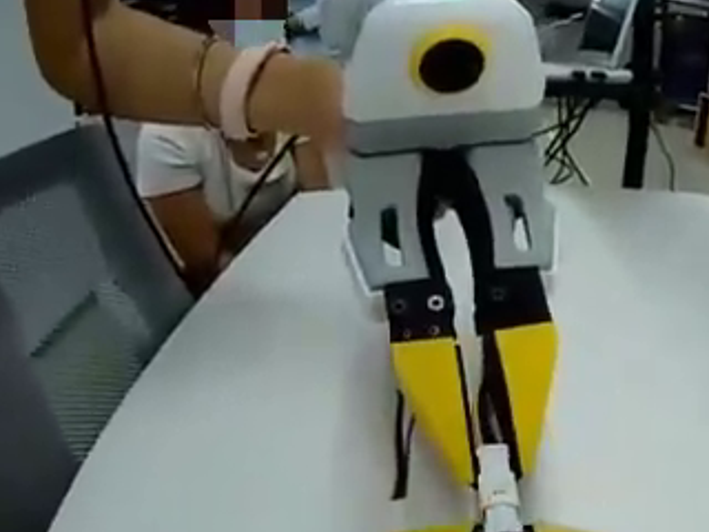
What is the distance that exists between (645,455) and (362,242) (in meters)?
0.16

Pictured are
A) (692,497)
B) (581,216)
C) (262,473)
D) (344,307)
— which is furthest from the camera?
(581,216)

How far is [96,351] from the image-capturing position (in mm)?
286

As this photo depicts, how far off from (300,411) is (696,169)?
4489 mm

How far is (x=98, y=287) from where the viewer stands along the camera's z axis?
305 millimetres

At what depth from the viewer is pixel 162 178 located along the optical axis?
28.01 inches

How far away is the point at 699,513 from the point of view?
13.2 cm

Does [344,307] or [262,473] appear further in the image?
[344,307]

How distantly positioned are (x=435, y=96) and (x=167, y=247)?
0.30m

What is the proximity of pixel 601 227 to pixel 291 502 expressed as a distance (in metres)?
0.38

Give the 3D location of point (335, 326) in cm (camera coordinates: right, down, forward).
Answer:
(-1.3, 4.0, 30.8)

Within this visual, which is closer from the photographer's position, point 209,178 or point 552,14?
point 209,178

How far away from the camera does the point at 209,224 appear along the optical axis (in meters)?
0.75

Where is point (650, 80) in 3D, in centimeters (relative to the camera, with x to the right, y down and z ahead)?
(38.0, -27.2, 51.1)

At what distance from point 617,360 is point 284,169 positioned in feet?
2.31

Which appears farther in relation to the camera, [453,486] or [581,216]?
[581,216]

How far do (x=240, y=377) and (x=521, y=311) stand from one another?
0.18 metres

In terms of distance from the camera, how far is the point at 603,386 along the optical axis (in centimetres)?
21.4

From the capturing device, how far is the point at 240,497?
19.2cm

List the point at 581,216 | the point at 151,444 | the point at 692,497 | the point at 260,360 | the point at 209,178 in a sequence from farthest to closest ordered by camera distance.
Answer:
the point at 209,178
the point at 581,216
the point at 260,360
the point at 151,444
the point at 692,497

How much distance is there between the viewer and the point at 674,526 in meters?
0.13

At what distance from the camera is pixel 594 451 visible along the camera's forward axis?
0.584 feet

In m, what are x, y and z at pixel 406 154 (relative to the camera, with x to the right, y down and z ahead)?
(0.019, -0.043, 0.176)
